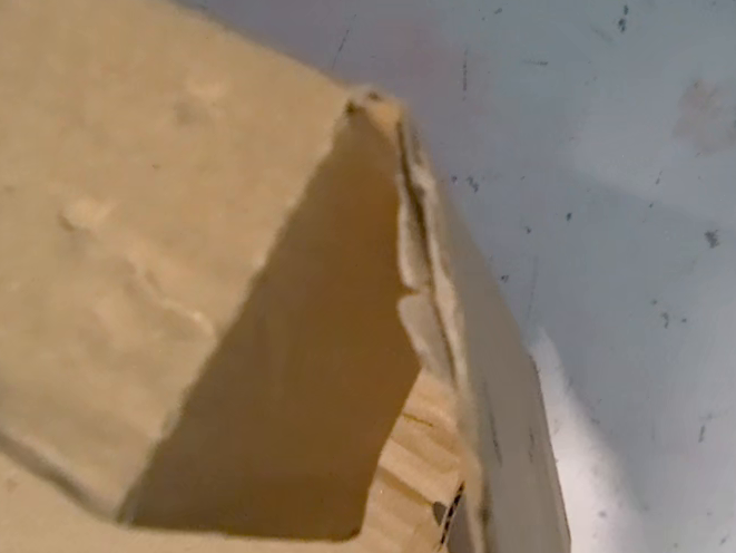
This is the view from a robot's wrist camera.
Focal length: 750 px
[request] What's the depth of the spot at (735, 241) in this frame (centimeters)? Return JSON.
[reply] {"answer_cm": 22.7}
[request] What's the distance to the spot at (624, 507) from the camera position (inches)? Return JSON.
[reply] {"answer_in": 8.9}
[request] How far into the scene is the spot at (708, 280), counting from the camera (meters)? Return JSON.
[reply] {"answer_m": 0.228}
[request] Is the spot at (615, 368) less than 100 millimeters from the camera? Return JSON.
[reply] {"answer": false}
